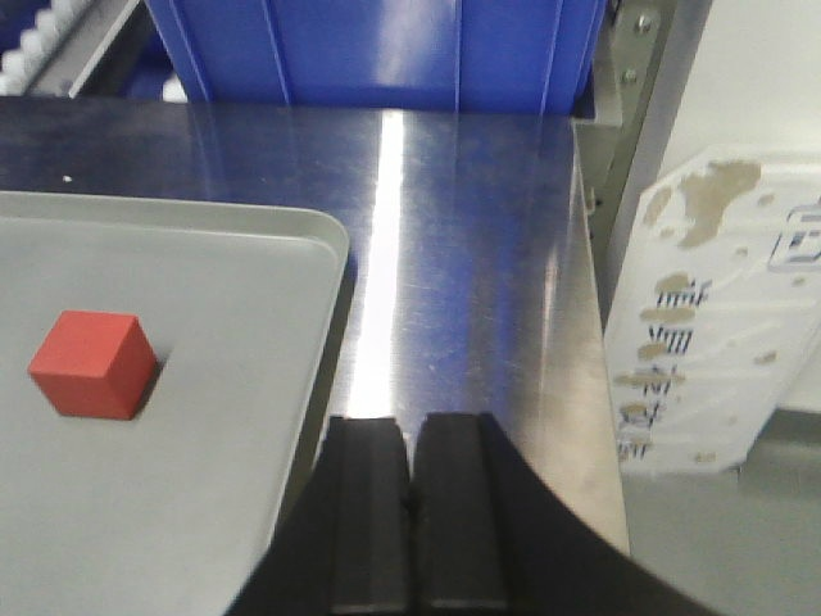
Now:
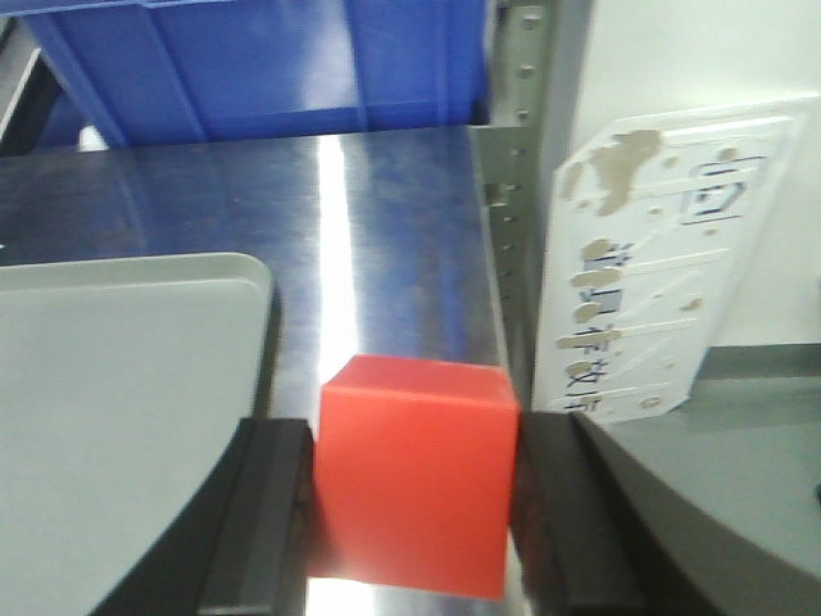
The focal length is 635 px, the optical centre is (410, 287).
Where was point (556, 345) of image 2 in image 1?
[614, 381]
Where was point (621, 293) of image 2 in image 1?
[692, 334]
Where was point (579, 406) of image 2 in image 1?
[626, 449]
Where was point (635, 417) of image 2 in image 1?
[684, 472]
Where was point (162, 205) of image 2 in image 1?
[239, 160]
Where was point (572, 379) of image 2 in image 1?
[625, 419]
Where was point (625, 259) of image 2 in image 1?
[701, 298]
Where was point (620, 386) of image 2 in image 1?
[674, 435]
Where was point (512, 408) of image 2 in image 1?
moved
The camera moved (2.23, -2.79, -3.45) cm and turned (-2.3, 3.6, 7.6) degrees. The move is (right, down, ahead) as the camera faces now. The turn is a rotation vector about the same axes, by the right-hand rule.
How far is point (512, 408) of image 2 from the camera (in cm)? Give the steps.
Same point in image 1: it moved, so can't triangulate
Depth ~ 10.0 cm
